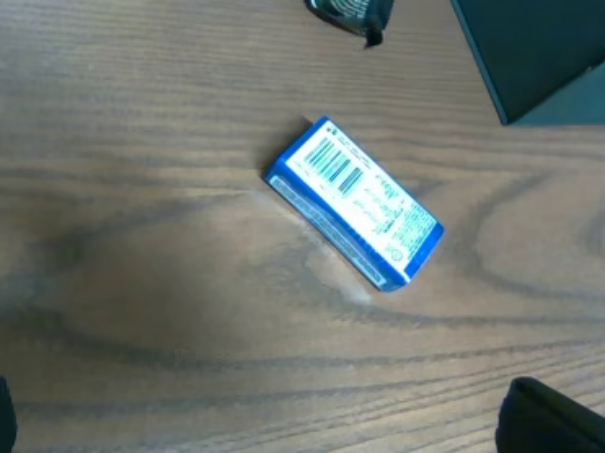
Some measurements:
> Figure out the distance from the fingertips to the small blue box at (x=325, y=176). Roughly is fine.
14 cm
